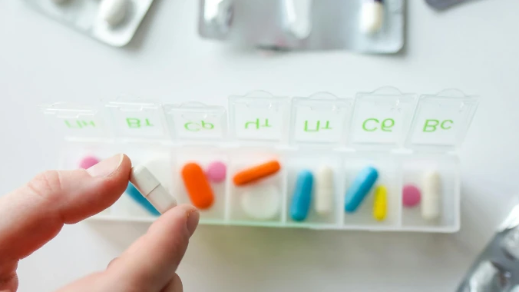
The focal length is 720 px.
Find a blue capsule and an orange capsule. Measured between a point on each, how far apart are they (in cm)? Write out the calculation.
Blue capsule: pixel (302, 196), depth ~ 26.6 cm
Orange capsule: pixel (256, 173), depth ~ 26.6 cm
Difference in the image plane ~ 1.9 cm
Depth difference = 26.6 - 26.6 = 0.0 cm
Distance = sqrt(difference in the image plane**2 + depth difference**2) = sqrt(1.9**2 + 0.0**2) = 1.9 cm
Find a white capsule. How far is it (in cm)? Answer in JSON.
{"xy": [431, 196], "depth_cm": 26.6}
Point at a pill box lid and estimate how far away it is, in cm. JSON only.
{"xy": [441, 121], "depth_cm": 26.3}
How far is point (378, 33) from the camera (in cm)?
29.2
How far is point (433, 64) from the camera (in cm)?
29.0
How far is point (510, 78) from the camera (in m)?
0.285
